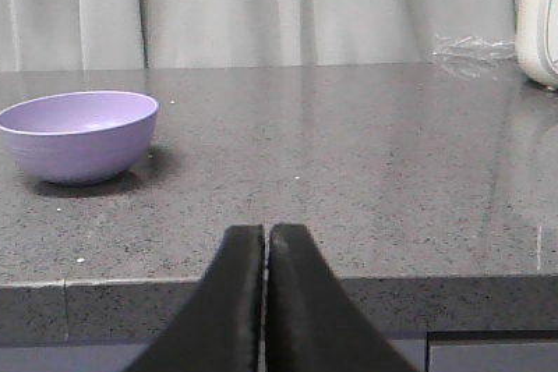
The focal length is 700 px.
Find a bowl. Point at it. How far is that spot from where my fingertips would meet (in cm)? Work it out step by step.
Where the fingertips would meet: at (269, 277), depth ≈ 12.0 cm
Bowl: at (69, 138), depth ≈ 52.8 cm
Forward = object depth - fingertip depth = 52.8 - 12.0 = 40.8 cm
Right of the fingertips ≈ -15.1 cm
Down from the fingertips ≈ -0.4 cm
Straight-line distance = √(forward² + right² + down²) = √(40.8² + (-15.1)² + (-0.4)²) = 43.5 cm
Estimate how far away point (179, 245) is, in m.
0.47
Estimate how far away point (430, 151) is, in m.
0.65
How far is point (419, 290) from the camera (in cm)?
42.7
